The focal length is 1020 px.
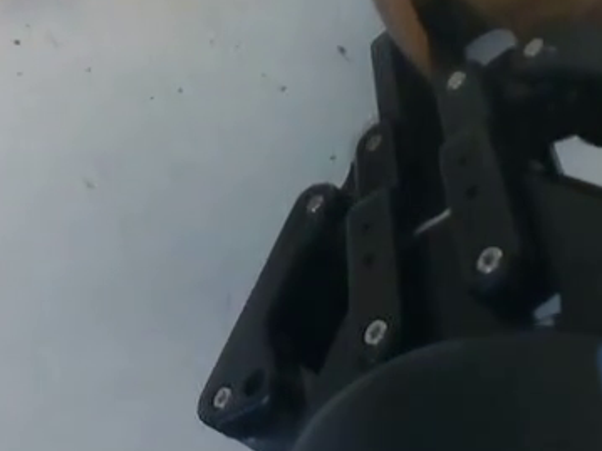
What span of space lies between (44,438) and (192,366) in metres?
0.121

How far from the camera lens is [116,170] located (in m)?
0.401

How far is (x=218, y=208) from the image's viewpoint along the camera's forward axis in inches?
16.06

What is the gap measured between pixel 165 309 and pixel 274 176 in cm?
10.4

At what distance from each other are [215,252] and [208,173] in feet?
0.149

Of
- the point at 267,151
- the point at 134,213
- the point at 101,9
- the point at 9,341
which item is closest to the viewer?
the point at 101,9

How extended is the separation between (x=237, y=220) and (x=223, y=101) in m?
0.062

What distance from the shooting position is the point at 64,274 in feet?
1.491

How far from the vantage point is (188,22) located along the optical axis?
344mm

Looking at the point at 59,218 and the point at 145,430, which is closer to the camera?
the point at 59,218

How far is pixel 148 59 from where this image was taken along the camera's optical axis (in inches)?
14.10

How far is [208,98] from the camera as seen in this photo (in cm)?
36.7

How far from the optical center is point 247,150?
38.3 cm

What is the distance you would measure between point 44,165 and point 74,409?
0.177m

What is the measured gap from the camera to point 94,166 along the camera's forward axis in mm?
401

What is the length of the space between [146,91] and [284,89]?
51 millimetres

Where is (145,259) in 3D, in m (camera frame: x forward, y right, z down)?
(0.438, -0.067, 0.014)

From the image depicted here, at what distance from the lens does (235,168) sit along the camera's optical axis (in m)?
0.390

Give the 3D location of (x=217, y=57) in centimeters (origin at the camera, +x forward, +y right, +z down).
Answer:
(35.3, -2.9, -5.8)

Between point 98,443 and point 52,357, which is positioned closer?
point 52,357

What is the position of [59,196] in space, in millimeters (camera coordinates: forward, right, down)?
(418, -99, -12)

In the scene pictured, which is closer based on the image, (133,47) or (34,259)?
(133,47)

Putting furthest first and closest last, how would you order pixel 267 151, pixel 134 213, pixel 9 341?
pixel 9 341 → pixel 134 213 → pixel 267 151
